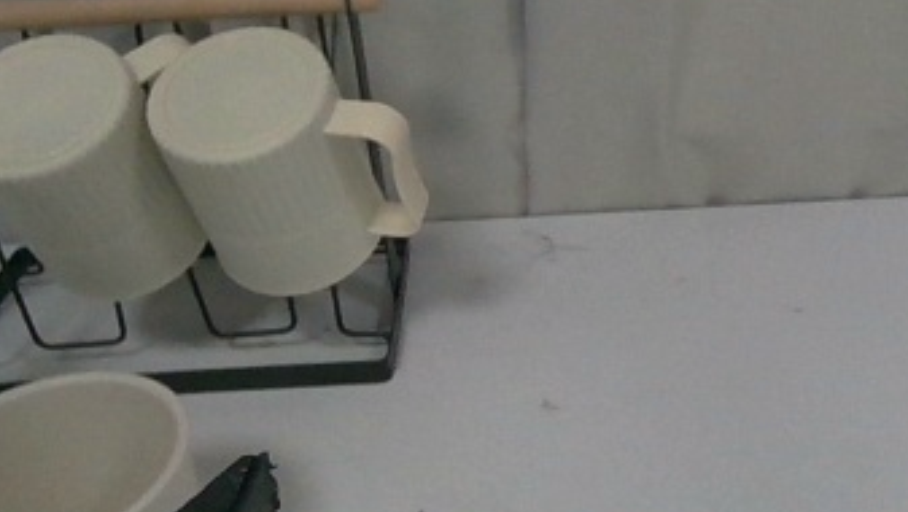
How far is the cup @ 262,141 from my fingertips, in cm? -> 34.5
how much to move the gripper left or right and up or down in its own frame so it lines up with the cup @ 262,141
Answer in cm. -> left 13.3; down 11.1
